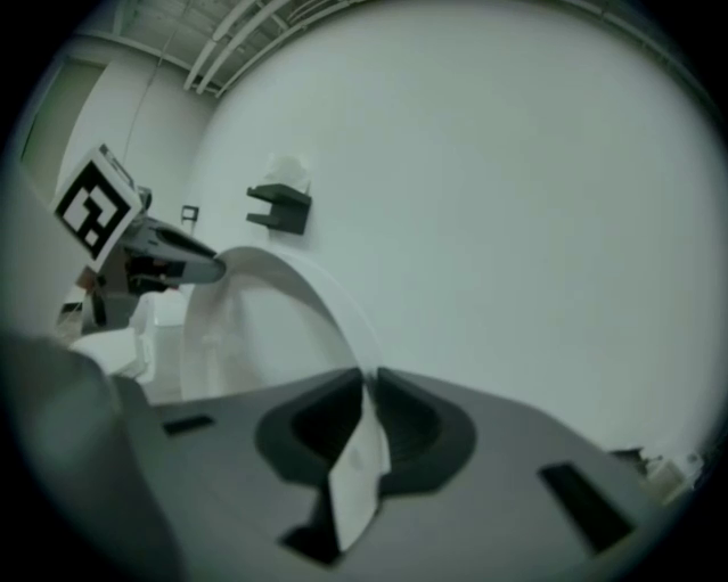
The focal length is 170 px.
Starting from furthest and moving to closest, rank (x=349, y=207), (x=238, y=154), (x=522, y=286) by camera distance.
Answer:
(x=238, y=154) → (x=349, y=207) → (x=522, y=286)

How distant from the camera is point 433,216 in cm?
26.9

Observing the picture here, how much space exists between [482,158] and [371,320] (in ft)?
1.214

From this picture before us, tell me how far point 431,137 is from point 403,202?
0.495 feet

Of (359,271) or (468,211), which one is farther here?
(359,271)

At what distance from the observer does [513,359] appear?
227 millimetres

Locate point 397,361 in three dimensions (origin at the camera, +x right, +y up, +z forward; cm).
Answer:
(6.5, -14.0, 32.3)

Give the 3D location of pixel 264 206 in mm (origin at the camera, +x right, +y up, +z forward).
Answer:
(-320, 267, 473)

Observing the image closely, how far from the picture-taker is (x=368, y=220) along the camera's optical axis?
32.3 cm

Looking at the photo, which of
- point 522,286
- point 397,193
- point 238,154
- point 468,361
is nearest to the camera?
point 522,286

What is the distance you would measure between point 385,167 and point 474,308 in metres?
0.313

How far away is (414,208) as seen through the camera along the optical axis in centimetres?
28.2

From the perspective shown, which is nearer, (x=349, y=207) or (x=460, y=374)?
(x=460, y=374)

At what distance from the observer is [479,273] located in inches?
9.69

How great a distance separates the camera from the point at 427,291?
0.286m

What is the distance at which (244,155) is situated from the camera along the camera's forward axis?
545 mm

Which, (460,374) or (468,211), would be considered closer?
(468,211)

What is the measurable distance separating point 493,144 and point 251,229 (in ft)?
2.300

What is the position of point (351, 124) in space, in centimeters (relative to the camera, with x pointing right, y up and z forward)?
(-3.4, 40.8, 31.8)

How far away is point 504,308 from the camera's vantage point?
0.231 meters

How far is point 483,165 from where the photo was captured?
218 mm

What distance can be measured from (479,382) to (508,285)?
17.9 centimetres

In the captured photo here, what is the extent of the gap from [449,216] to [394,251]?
4.46 inches
